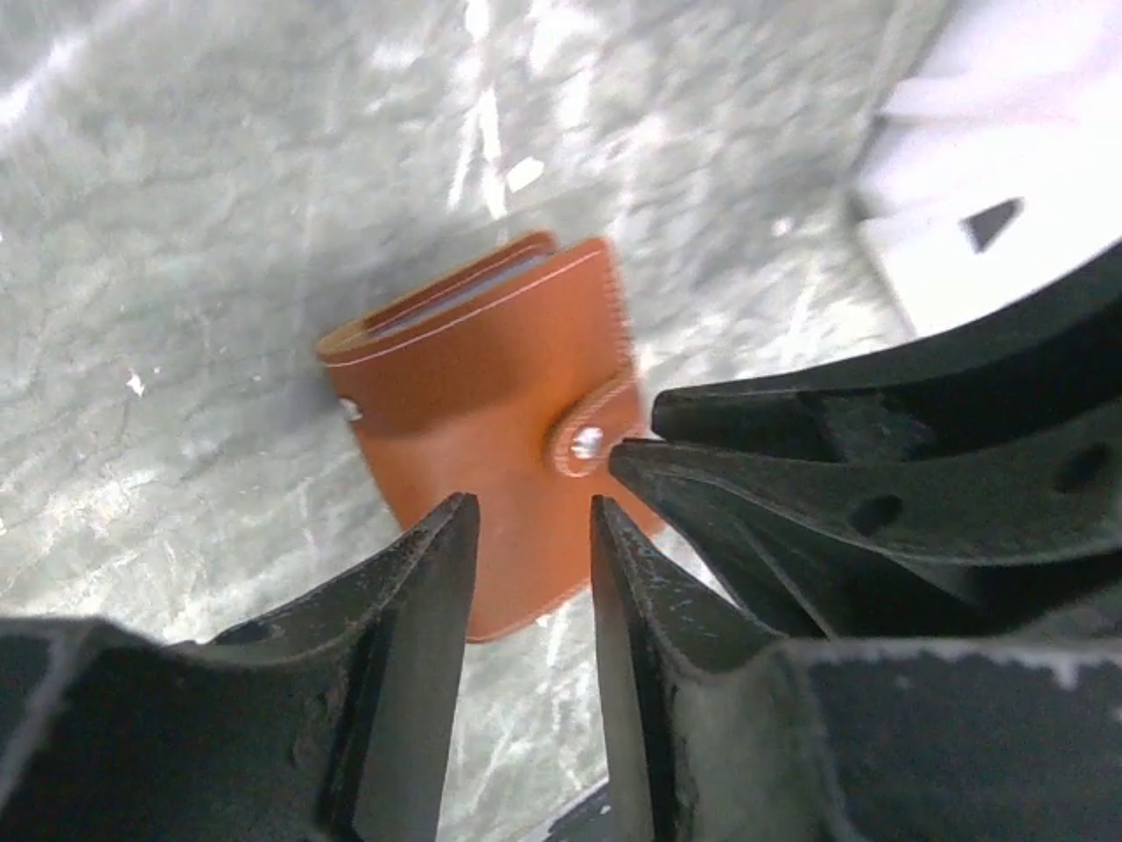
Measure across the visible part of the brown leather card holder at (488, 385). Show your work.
True size ~ 7.8 cm
Edges: (386, 498), (636, 375)
Apparent size = sqrt((636 - 386)**2 + (498 - 375)**2) = 279 px
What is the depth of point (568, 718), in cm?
27.4
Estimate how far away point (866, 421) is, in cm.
14.6
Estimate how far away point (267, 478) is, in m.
0.168
